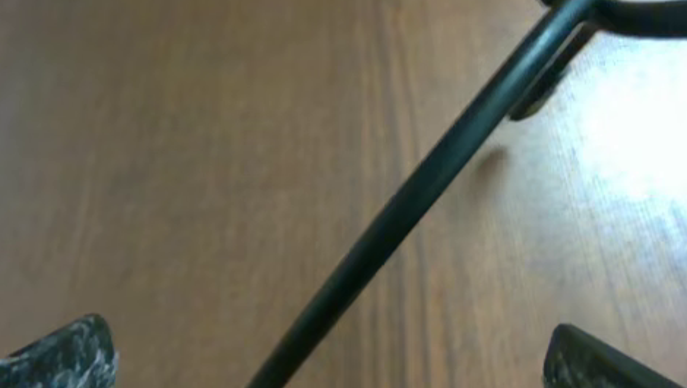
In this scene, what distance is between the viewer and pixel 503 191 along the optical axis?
8.65 inches

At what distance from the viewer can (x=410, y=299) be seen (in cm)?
20.7

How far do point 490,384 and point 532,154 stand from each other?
0.105 m

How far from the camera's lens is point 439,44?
261 millimetres

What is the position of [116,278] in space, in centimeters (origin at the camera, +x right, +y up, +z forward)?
(-11.3, -4.2, 23.5)

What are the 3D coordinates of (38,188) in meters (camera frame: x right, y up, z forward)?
(-0.174, 0.003, 0.267)

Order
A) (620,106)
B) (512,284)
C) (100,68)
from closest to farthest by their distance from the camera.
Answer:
1. (512,284)
2. (620,106)
3. (100,68)

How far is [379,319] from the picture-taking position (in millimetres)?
205

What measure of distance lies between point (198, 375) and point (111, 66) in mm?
202

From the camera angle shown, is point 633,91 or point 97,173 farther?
point 97,173

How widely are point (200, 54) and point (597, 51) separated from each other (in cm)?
22.4

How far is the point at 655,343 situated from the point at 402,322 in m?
0.097

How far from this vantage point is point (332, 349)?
0.203 metres

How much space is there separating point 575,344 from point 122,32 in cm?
32.2

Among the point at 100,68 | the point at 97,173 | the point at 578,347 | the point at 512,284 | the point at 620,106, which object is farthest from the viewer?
the point at 100,68

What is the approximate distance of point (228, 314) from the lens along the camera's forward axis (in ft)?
0.713

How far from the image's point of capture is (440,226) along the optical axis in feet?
0.715

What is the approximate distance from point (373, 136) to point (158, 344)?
0.467 feet

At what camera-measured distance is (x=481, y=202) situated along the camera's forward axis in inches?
8.63

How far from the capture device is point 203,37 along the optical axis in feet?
0.969

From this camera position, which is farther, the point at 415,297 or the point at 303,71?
the point at 303,71

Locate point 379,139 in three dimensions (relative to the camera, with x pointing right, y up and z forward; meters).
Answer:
(0.018, 0.028, 0.242)

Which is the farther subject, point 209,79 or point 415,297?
point 209,79
